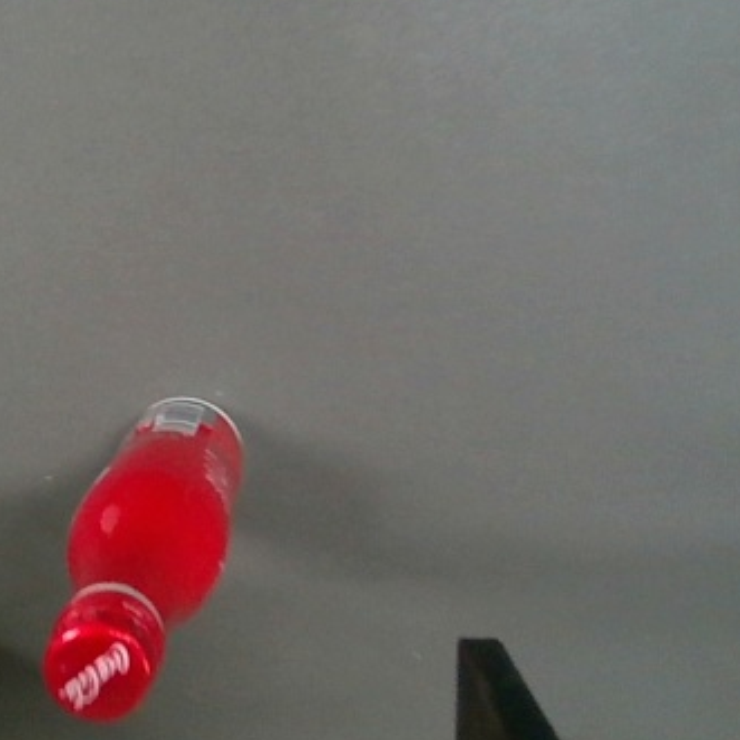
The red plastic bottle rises 7.2 inches from the table.
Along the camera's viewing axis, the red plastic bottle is 10.1 inches out.
